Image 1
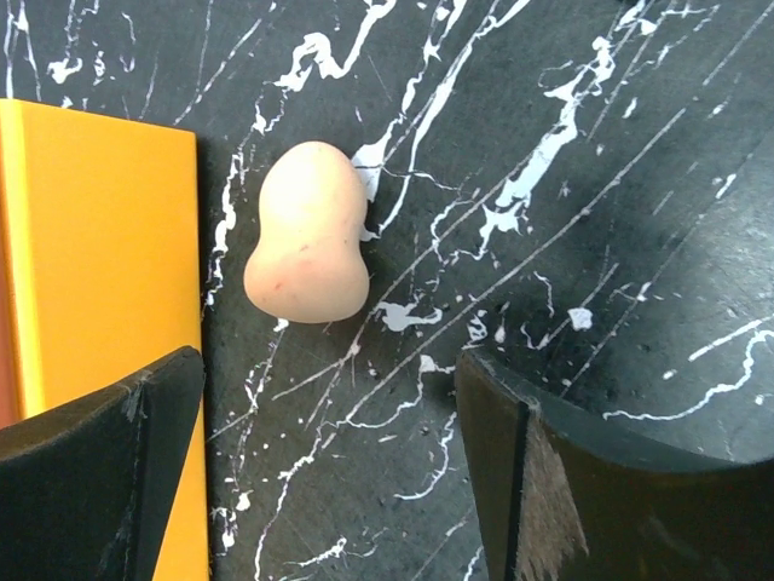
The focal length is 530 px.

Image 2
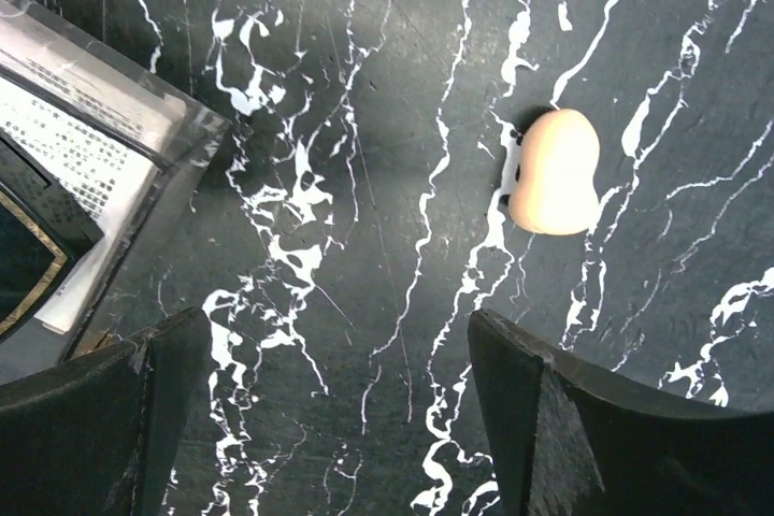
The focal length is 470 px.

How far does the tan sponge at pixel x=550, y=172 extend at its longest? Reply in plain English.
From one end to the other, the tan sponge at pixel x=550, y=172 is roughly 2.1 inches.
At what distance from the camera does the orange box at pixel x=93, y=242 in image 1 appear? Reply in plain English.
Measured from the camera, the orange box at pixel x=93, y=242 in image 1 is 6.3 inches away.
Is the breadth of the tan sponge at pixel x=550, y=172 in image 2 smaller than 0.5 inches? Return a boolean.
false
